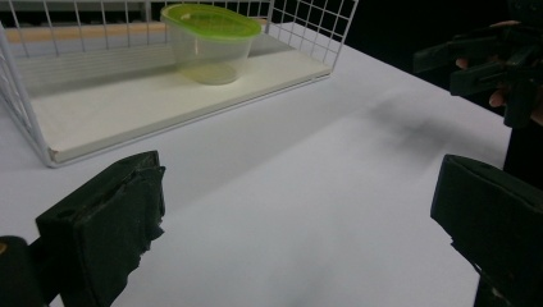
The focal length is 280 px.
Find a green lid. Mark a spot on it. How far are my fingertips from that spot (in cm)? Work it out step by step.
Where the fingertips would meet: at (295, 172), depth ≈ 11.4 cm
Green lid: at (211, 22), depth ≈ 32.4 cm
Forward = object depth - fingertip depth = 32.4 - 11.4 = 21.0 cm
Right of the fingertips ≈ -7.9 cm
Down from the fingertips ≈ -16.1 cm
Straight-line distance = √(forward² + right² + down²) = √(21.0² + (-7.9)² + (-16.1)²) = 27.6 cm
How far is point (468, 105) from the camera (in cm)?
50.0
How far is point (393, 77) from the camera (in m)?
0.526
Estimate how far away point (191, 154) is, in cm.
24.5
